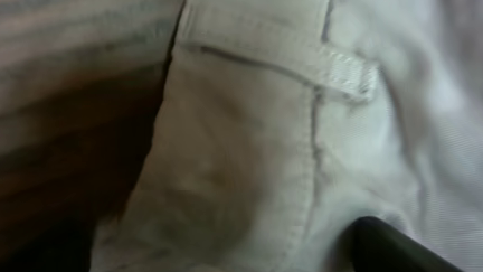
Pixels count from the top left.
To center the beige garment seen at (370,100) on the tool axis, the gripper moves 38 mm to the right and 34 mm up.
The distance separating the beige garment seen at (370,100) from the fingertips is 52 mm.
